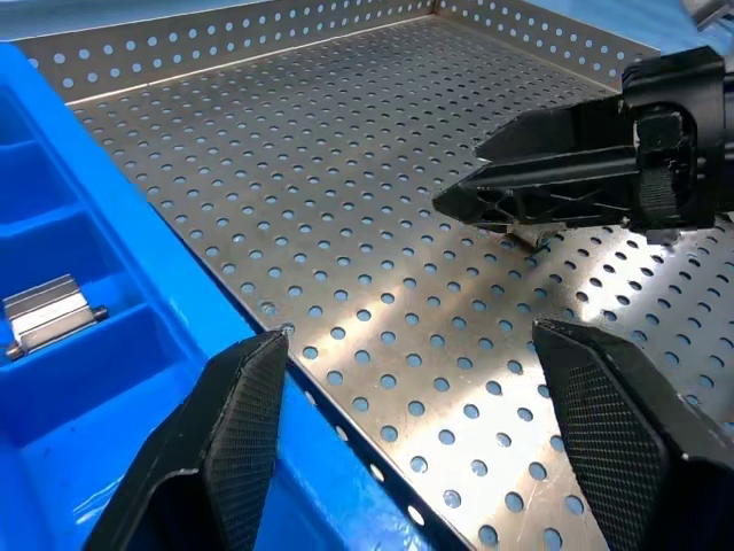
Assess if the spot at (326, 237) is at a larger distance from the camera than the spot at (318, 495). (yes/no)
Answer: Yes.
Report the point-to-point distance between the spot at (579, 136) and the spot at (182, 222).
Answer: About 20.4 cm.
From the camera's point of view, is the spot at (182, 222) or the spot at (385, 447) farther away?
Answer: The spot at (182, 222).
